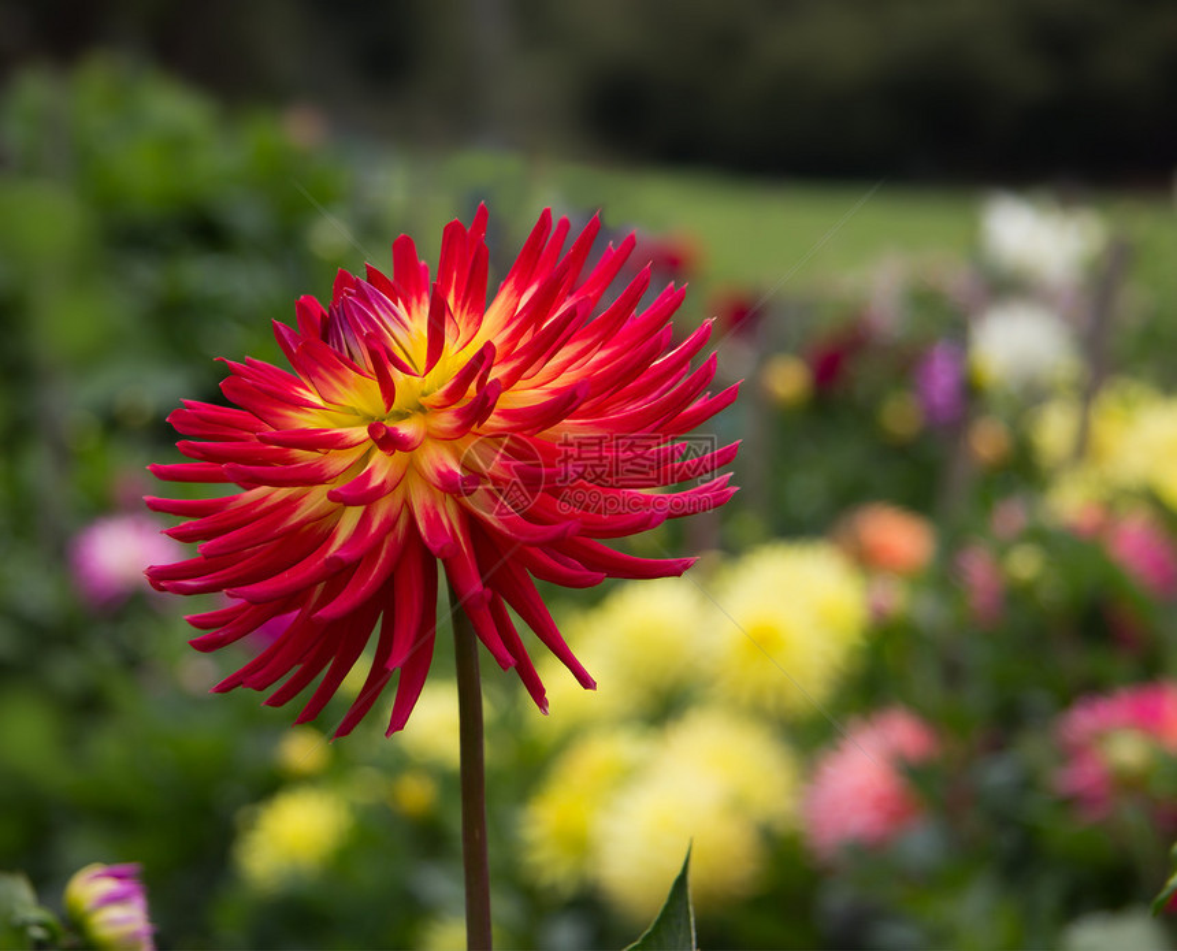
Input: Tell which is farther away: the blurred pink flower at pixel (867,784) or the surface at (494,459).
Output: the blurred pink flower at pixel (867,784)
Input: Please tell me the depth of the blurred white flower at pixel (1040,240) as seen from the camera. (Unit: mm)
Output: 1914 millimeters
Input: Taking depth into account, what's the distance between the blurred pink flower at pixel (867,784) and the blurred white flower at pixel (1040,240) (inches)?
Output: 35.2 inches
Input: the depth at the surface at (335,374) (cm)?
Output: 74.6 centimeters
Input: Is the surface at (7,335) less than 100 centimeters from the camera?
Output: nope
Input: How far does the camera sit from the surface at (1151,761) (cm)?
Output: 107.1 centimeters
